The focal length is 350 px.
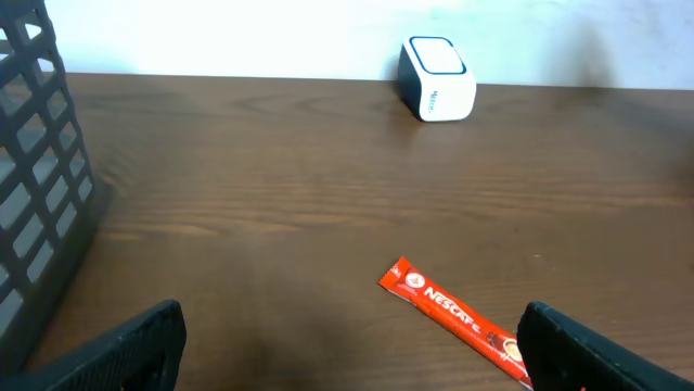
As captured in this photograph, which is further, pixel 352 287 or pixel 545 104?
pixel 545 104

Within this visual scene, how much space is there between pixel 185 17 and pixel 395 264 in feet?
1.54

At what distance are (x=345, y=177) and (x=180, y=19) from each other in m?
0.36

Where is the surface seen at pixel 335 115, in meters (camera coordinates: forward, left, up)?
(0.503, 0.020, 0.115)

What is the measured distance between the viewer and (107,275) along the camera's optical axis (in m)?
0.27

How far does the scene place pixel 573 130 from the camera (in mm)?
545

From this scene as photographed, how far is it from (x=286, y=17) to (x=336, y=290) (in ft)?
1.43

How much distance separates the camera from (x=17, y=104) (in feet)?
0.61

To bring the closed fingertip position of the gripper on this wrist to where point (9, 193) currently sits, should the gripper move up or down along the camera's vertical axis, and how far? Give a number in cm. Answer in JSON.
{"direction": "up", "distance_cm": 3.5}

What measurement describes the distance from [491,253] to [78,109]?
0.52 m

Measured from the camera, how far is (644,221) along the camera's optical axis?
0.39 meters

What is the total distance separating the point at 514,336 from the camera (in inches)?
10.25

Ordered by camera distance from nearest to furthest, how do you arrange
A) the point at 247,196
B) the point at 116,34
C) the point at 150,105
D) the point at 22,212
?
1. the point at 22,212
2. the point at 247,196
3. the point at 150,105
4. the point at 116,34

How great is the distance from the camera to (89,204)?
0.888 feet

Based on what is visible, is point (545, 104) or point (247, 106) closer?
point (247, 106)

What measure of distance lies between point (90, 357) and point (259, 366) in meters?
0.18

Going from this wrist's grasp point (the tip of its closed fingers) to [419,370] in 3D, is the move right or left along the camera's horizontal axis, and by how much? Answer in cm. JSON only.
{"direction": "right", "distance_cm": 4.8}

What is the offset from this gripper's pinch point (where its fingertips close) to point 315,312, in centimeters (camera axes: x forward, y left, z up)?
(16.8, 2.5, -5.3)

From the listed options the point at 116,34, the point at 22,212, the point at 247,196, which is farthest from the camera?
the point at 116,34

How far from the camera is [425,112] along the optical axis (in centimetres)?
50.1

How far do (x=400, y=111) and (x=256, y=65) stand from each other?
24.6cm

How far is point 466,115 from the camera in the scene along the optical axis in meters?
0.52

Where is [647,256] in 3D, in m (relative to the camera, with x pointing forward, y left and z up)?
(0.345, -0.296, -0.060)

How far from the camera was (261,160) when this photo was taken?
402 mm

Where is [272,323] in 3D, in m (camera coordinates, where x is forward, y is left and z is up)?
(0.254, 0.056, -0.091)

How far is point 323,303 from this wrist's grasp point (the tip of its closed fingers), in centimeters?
18.2
